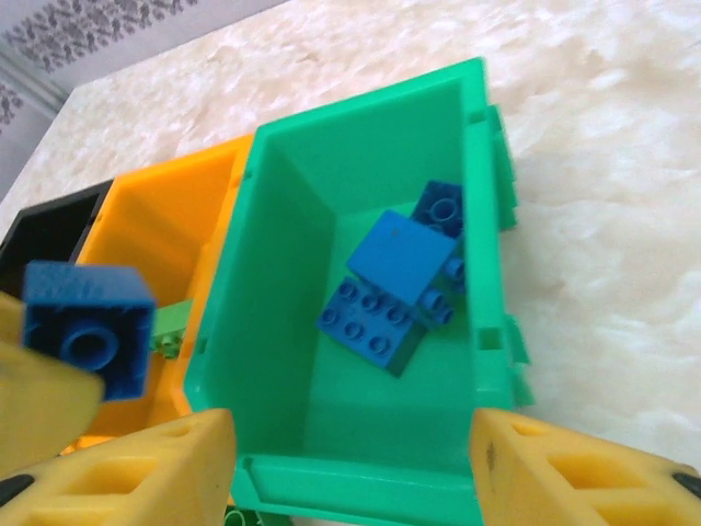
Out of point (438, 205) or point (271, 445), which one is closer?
point (271, 445)

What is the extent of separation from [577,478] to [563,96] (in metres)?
0.237

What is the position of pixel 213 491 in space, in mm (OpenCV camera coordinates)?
(-26, 42, 80)

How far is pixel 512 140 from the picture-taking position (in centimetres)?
25.0

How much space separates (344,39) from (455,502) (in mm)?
373

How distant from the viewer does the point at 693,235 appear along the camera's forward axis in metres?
0.183

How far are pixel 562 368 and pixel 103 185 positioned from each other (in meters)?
0.300

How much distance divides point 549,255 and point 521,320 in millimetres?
36

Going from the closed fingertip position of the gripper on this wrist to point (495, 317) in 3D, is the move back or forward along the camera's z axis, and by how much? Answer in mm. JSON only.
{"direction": "forward", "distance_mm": 35}

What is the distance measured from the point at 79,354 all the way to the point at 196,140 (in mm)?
349

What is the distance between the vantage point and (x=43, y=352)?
115 millimetres

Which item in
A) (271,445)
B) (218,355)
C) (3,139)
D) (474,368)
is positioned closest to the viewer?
(474,368)

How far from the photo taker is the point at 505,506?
0.245ft

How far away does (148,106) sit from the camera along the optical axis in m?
0.521

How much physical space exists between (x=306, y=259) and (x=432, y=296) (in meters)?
0.094

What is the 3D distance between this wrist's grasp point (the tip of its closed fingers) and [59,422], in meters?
0.077

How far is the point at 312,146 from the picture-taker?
0.742 ft

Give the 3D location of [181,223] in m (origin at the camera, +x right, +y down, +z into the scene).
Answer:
(-0.120, -0.032, 0.304)

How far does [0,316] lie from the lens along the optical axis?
0.136 meters

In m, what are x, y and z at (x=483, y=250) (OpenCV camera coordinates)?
(0.043, -0.006, 0.140)

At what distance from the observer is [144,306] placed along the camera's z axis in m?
0.123

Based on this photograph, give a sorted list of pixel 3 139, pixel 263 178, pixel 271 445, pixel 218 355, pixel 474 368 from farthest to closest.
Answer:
pixel 3 139 → pixel 263 178 → pixel 271 445 → pixel 218 355 → pixel 474 368

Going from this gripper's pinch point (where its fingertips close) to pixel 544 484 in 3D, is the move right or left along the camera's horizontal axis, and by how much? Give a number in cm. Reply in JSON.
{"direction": "right", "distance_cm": 2.7}

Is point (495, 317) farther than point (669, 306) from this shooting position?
No

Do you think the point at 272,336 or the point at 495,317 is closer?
the point at 495,317

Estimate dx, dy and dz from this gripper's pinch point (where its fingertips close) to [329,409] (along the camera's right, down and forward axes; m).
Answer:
(-0.012, 0.037, 0.127)

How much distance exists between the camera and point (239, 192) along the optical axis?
213mm
